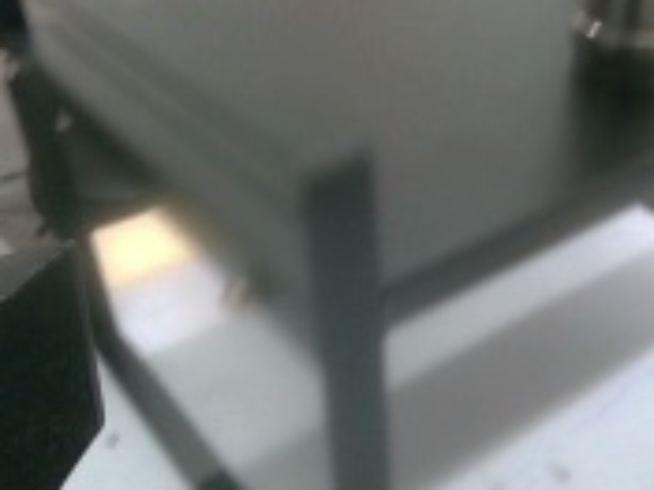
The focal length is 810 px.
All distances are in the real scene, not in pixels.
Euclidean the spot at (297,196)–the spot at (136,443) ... 8.7 inches.
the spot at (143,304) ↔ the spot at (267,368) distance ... 3.1 inches.
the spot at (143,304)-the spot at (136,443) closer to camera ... The spot at (136,443).
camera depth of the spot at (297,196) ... 5.2 inches.
